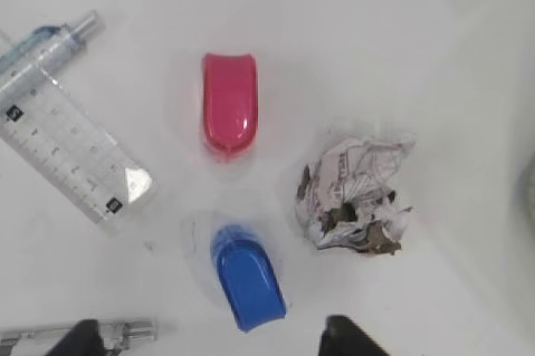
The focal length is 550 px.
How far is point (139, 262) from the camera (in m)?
0.224
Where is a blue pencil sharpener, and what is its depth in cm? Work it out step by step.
Pixel: (247, 278)
Opposite edges: (228, 226), (264, 321)
Size in pixels = √((264 - 228)² + (321 - 226)²) = 102 px
Physical size ≈ 3.8 cm
Depth = focal length × physical size / size in pixels = 550 × 3.8 / 102 = 20.5 cm
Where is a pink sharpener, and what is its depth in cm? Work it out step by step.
Pixel: (228, 102)
Opposite edges: (230, 56), (230, 159)
Size in pixels = 159 - 56 = 103 px
Physical size ≈ 3.6 cm
Depth = focal length × physical size / size in pixels = 550 × 3.6 / 103 = 19.2 cm
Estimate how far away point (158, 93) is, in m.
0.217
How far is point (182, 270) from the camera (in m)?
0.225
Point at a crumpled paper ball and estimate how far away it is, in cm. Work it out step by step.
Pixel: (353, 192)
Opposite edges: (349, 249), (359, 138)
Size in pixels = √((359 - 349)² + (249 - 138)²) = 111 px
Physical size ≈ 4.2 cm
Depth = focal length × physical size / size in pixels = 550 × 4.2 / 111 = 20.8 cm
